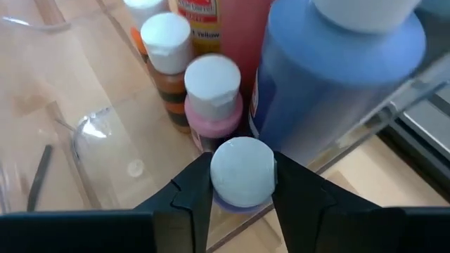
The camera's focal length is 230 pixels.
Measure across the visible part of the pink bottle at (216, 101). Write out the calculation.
Real size ≈ 3.1 cm
Opposite edges: (184, 104), (241, 99)
Size in the image = sqrt((241 - 184)^2 + (104 - 99)^2) = 57 px
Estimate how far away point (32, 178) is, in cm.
18.8
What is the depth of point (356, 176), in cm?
18.8
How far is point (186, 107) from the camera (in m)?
0.125
